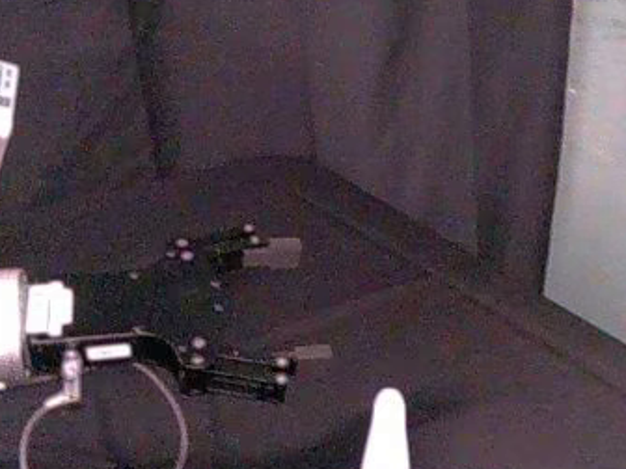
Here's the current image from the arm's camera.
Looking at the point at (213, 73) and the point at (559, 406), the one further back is the point at (213, 73).
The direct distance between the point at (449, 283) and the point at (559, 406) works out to 6.5 in.
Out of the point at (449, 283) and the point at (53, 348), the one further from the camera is the point at (449, 283).
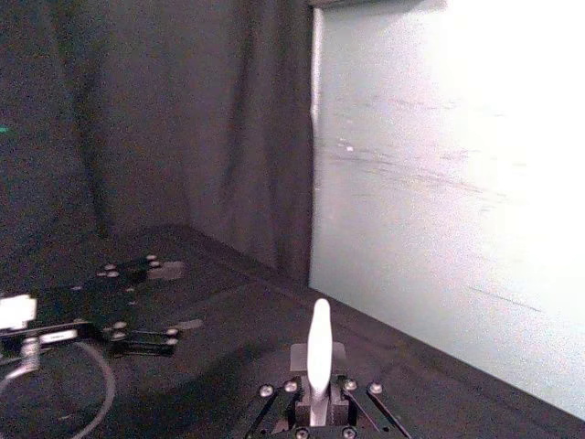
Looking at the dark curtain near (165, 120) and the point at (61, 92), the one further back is the dark curtain near (165, 120).
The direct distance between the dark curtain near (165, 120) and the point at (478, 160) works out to 24.5 in.
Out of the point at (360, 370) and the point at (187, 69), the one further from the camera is the point at (187, 69).
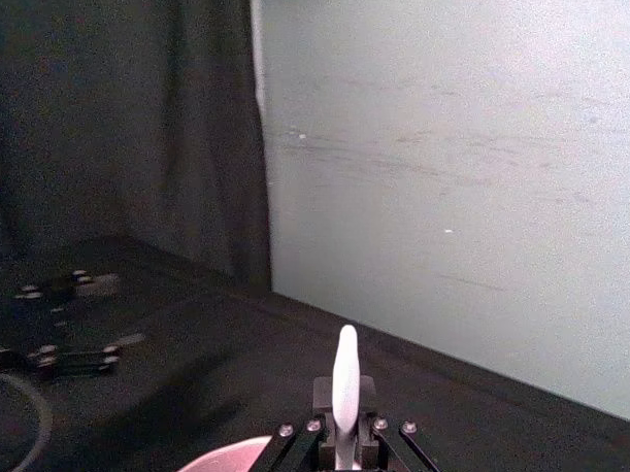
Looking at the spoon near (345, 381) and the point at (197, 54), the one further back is the point at (197, 54).
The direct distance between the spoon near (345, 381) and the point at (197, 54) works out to 31.4 in.
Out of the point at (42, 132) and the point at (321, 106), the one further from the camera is the point at (321, 106).
